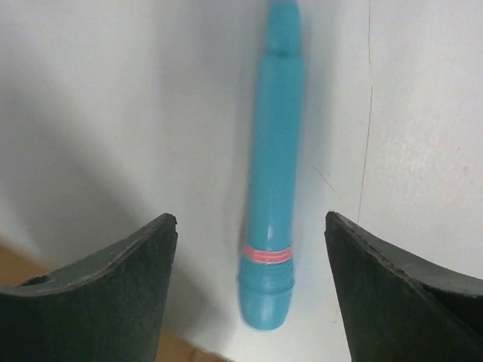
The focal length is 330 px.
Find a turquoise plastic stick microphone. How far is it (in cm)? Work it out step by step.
Location: (275, 167)
Opposite edges: (250, 163), (296, 166)
Span in the image = √((296 - 250)² + (166 - 163)²) = 46 px
Real span ≈ 3.2 cm
Distance from the camera = focal length · real span / span in the image = 330 · 3.2 / 46 = 23.0 cm
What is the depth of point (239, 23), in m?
0.233
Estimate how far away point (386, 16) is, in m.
0.209
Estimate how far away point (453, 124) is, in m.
0.216
